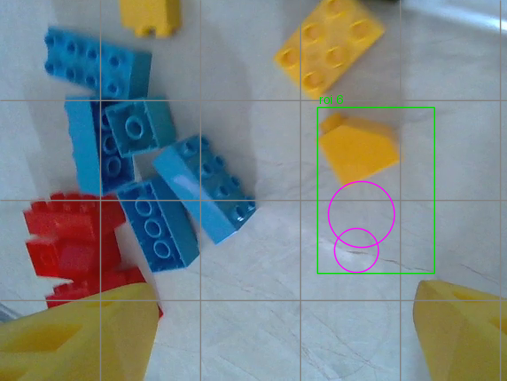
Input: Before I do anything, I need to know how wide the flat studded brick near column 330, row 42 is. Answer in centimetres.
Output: Looks like 3.2 centimeters.
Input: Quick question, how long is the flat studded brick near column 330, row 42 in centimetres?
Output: It's about 4.8 centimeters long.
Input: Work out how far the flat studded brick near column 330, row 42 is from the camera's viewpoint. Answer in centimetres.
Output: The depth is 16.9 centimeters.
